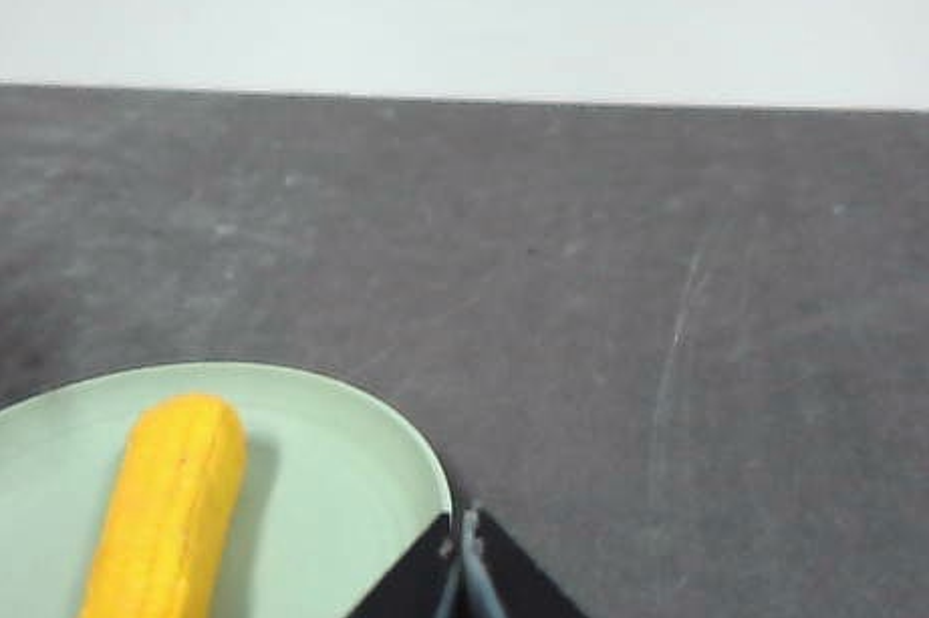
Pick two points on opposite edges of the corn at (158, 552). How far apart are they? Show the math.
Physical size ≈ 3.5 cm
Opposite edges: (101, 539), (217, 566)
Size in the image = √((217 - 101)² + (566 - 539)²) = 119 px
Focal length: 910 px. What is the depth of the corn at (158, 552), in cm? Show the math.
Distance from the camera = focal length · physical size / size in the image = 910 · 3.5 / 119 = 26.8 cm
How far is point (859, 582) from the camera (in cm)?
30.8
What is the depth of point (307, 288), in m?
0.49
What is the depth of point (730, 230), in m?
0.54
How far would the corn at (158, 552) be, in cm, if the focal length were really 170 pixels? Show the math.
Distance from the camera = focal length · physical size / size in the image = 170 · 3.5 / 119 = 5.0 cm
